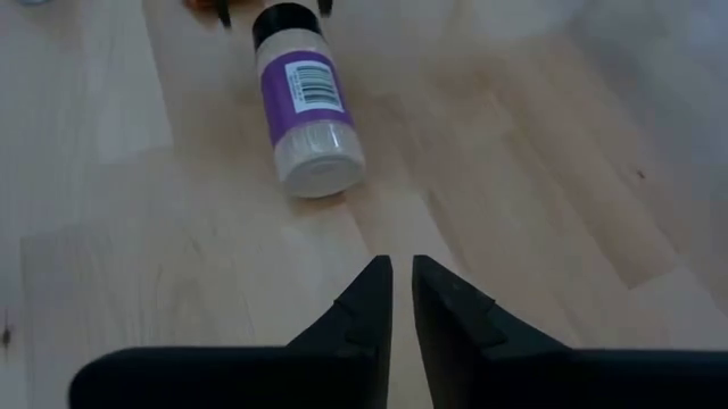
Which has the larger distance to the camera, the point at (87, 328) or the point at (246, 145)? point at (246, 145)
Tell me whether the point at (302, 278) is closer to the camera than the point at (208, 31). Write 1 for yes and 0 for no. 1
Depth of the point at (547, 152) from the viewer in centimetres? Leave out the unit. 24.7
The point at (573, 141) is less than 10 cm from camera, true? Write 1 for yes and 0 for no. 0
What is the true 3D distance from the point at (547, 152) to the point at (208, 31) in centimetres? Leave out the unit. 25.7
Range to the point at (432, 214) in centimetres? Leave out the unit. 22.2
